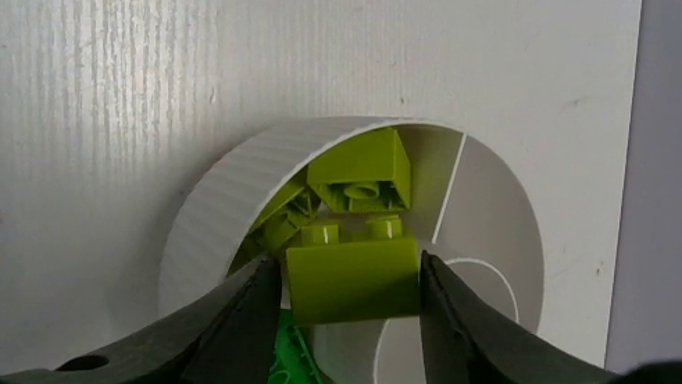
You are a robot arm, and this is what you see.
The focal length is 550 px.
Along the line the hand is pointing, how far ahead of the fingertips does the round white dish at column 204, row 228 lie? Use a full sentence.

Projected onto the approach axis, the distance from the fingertips to the round white dish at column 204, row 228 comes to 2.7 centimeters.

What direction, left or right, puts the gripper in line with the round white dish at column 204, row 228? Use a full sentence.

Horizontally, the round white dish at column 204, row 228 is offset from the gripper to the left.

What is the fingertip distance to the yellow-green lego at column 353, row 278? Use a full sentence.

The straight-line distance between the gripper tips and the yellow-green lego at column 353, row 278 is 2.0 centimeters.

